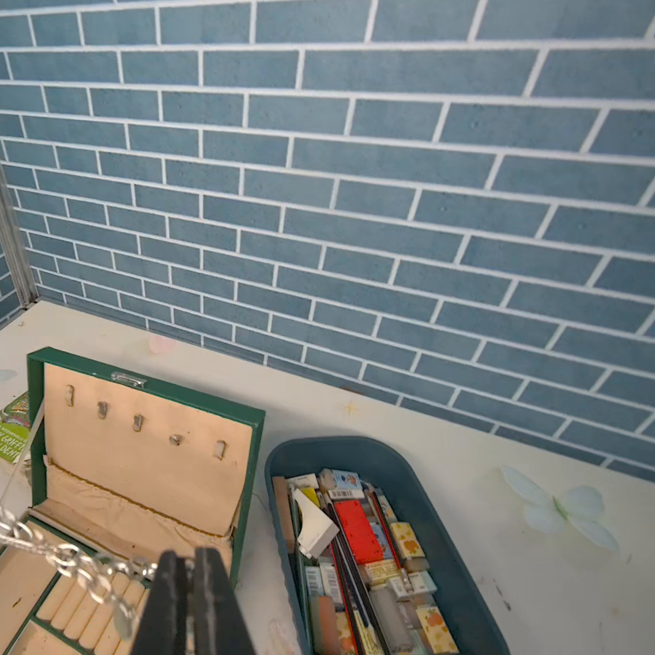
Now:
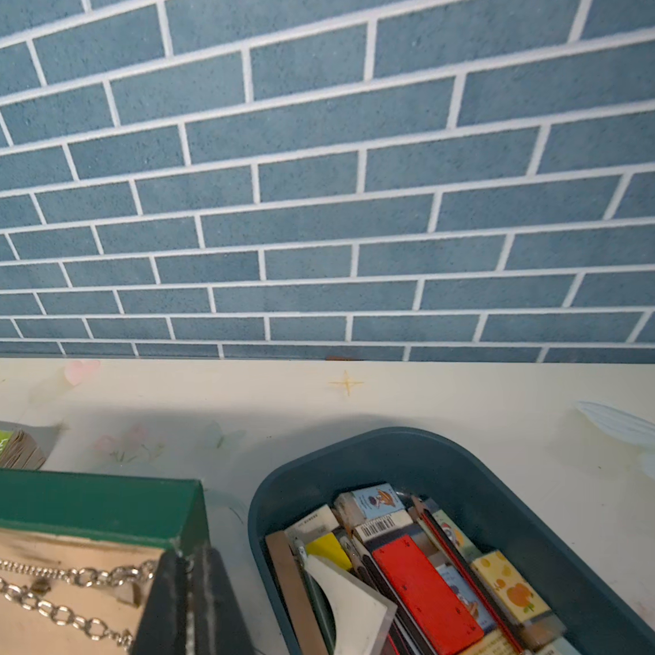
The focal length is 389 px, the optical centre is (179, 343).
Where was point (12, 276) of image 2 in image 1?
[130, 264]
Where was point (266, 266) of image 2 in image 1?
[314, 312]
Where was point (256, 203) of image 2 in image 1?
[319, 270]
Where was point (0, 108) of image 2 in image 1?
[165, 161]
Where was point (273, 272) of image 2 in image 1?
[318, 317]
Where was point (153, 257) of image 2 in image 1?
[237, 282]
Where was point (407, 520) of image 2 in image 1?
[361, 495]
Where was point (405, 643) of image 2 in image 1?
[338, 550]
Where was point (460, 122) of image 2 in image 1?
[462, 262]
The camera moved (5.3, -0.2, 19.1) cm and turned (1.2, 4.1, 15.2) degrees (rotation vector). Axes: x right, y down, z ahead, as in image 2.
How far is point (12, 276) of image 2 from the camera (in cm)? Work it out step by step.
Same point in image 1: (130, 264)
Lens distortion: small
Without the rotation = (130, 264) rotated by (-1.2, -4.1, -15.2) degrees = (84, 291)
Shift in x = 84 - 12 = 72 px
Pixels from centre = 84 - 179 = -95 px
Depth = (focal length * move right - pixels from centre * move ahead) / shift = (389 * 5.3 - (-95) * 19.1) / 72 = (2061.7 - (-1814.5)) / 72 = 3876.2 / 72 = 53.8 cm
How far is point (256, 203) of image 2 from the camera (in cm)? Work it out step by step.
Same point in image 1: (319, 270)
Lens distortion: small, but non-square pixels can throw off triangulation
Depth ≈ 38.8 cm
